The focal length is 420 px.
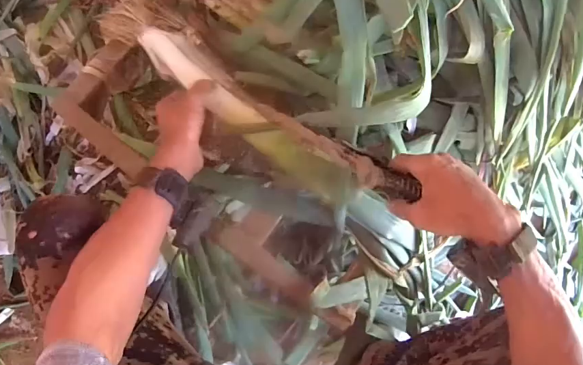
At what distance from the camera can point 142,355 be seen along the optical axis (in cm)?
42.8

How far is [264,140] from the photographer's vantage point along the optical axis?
1.754ft

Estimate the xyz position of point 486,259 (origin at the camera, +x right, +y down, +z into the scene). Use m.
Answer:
(0.195, 0.080, 0.384)

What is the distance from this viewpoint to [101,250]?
1.161 feet

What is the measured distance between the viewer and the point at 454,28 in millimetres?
452

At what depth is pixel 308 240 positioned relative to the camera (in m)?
0.93

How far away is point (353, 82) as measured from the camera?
464mm

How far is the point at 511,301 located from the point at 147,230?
36.6 cm

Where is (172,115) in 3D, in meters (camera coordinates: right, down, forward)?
(-0.142, -0.079, 0.485)

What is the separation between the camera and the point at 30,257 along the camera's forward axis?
35.8 cm

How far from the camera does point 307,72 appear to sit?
57.5 centimetres

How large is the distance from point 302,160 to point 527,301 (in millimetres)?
315

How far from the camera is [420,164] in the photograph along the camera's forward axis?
429mm

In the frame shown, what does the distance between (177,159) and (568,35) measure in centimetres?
48.5

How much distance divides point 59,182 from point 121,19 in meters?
0.49

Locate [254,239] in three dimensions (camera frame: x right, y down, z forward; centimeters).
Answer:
(-5.0, 7.8, 57.0)
